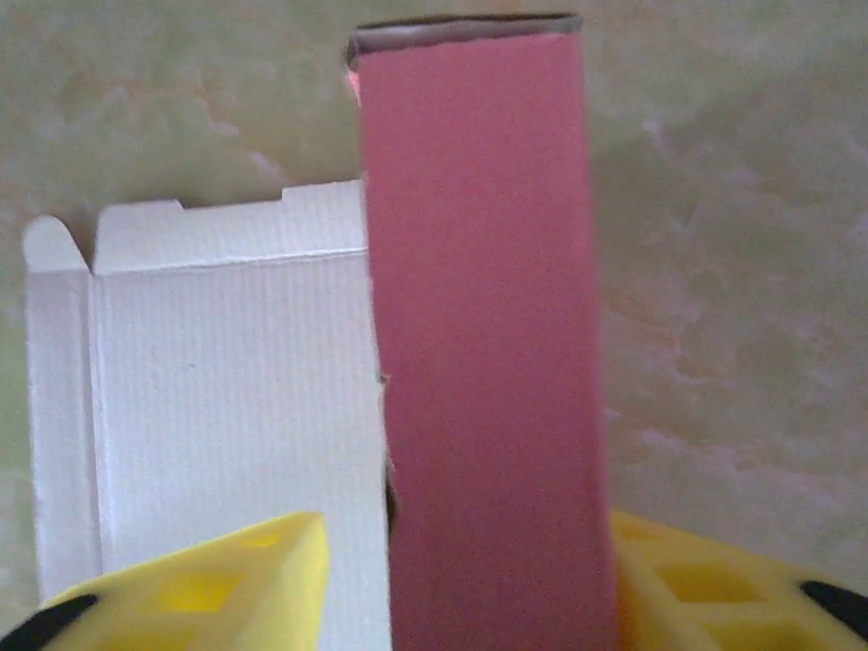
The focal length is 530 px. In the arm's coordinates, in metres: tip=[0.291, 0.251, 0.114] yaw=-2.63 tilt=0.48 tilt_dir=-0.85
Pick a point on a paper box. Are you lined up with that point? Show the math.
Paper box: at (475, 149)
Going straight down, the gripper lands at: (447, 533)
Error right in the picture: about 0.008 m
Error up in the picture: about 0.055 m
Picture right, in the arm's axes = (cos(yaw), sin(yaw)) = (cos(-2.63), sin(-2.63)) = (-0.872, -0.490)
Picture up, in the arm's axes = (-sin(yaw), cos(yaw)) = (0.490, -0.872)
Move = error right * picture right + error up * picture up = 0.008 * (-0.872, -0.490) + 0.055 * (0.490, -0.872) = (0.020, -0.052) m
New position = tip + move = (0.291, 0.251) + (0.020, -0.052) = (0.311, 0.199) m
Length of the move = sqrt(0.020^2 + (-0.052)^2) = 0.056 m
Lined up (within 0.02 m)? 0.056 >= 0.02, so no
